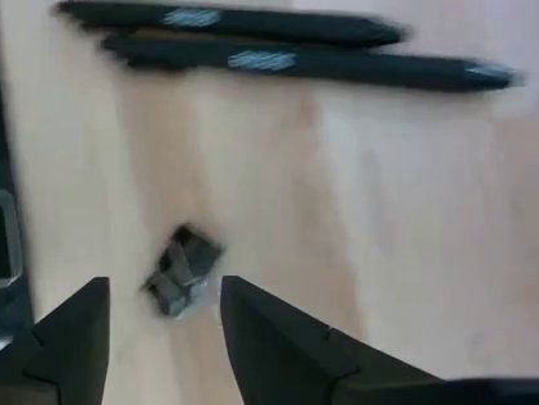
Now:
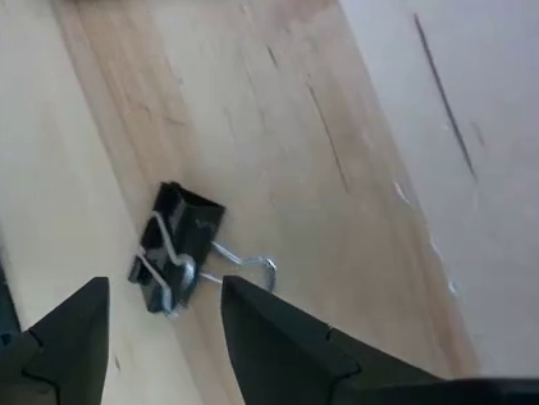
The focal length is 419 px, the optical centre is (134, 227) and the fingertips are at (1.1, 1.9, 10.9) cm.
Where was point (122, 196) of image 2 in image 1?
[144, 226]
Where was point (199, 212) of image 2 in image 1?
[207, 247]
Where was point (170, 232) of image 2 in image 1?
[187, 259]
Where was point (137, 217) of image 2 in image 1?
[157, 244]
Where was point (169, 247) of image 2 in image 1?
[180, 270]
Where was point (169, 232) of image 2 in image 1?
[187, 258]
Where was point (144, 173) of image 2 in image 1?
[165, 212]
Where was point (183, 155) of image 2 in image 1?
[199, 205]
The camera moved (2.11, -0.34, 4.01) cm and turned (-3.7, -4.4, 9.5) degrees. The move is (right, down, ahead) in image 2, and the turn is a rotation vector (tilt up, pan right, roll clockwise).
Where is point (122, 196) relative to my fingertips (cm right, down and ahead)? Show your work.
Match in image 1: (144, 226)
Lens distortion: small
Without the rotation = (144, 226) rotated by (3.7, 4.4, -9.5) degrees = (174, 195)
Shift in x = 174 - 122 = 52 px
Pixels from centre = 174 - 134 = 40 px
Depth = (focal length · move right - pixels from centre · move ahead) / shift = (419 · 2.11 - 40 · 4.01) / 52 = (884.09 - 160.4) / 52 = 723.69 / 52 = 13.9 cm
Right of the camera = (x - centre x) · depth / focal length = (122 - 134) · 13.9 / 419 = -0.4 cm
Down from the camera = (y - centre y) · depth / focal length = (196 - 227) · 13.9 / 419 = -1.0 cm
Offset = (right, down, depth) - fingertips = (-0.4, -1.0, 13.9) - (1.1, 1.9, 10.9) = (-1.5, -2.9, 3.0) cm
Would the fingertips close on that exact spot? no
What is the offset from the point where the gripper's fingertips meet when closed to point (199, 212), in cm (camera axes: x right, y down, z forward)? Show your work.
Match in image 1: (207, 247)
Lens distortion: small
Without the rotation = (207, 247) rotated by (3.7, 4.4, -9.5) degrees = (241, 205)
Shift in x = 241 - 199 = 42 px
Pixels from centre = 241 - 134 = 107 px
Depth = (focal length · move right - pixels from centre · move ahead) / shift = (419 · 2.11 - 107 · 4.01) / 42 = (884.09 - 429.07) / 42 = 455.02 / 42 = 10.8 cm
Right of the camera = (x - centre x) · depth / focal length = (199 - 134) · 10.8 / 419 = 1.7 cm
Down from the camera = (y - centre y) · depth / focal length = (212 - 227) · 10.8 / 419 = -0.4 cm
Offset = (right, down, depth) - fingertips = (1.7, -0.4, 10.8) - (1.1, 1.9, 10.9) = (0.6, -2.3, -0.1) cm
Would the fingertips close on that exact spot? no
